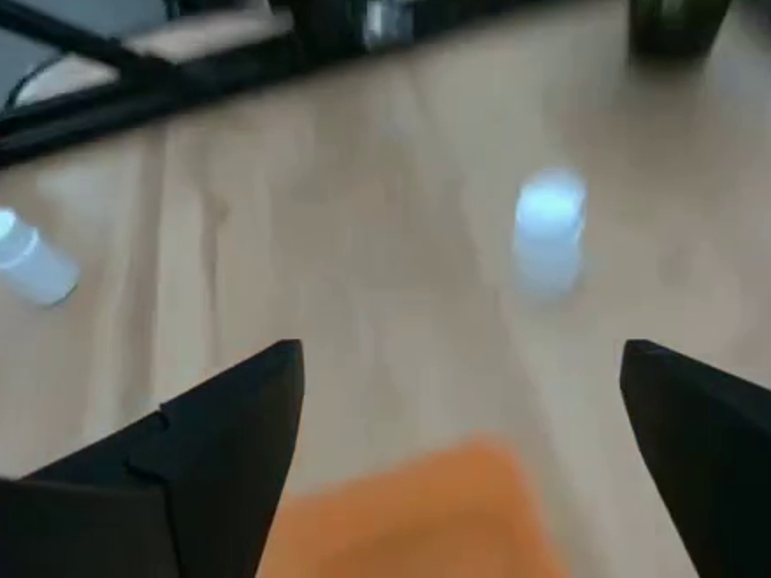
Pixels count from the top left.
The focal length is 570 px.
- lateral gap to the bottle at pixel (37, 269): Left: 11.1 inches.
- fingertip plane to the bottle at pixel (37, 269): 11.5 inches.
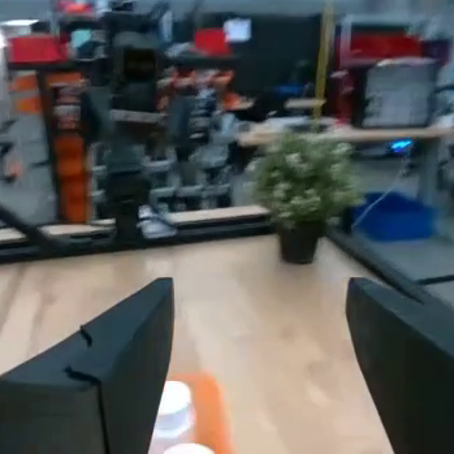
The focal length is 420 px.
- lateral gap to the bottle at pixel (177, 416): Left: 1.6 inches.
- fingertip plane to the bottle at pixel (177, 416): 5.5 inches.
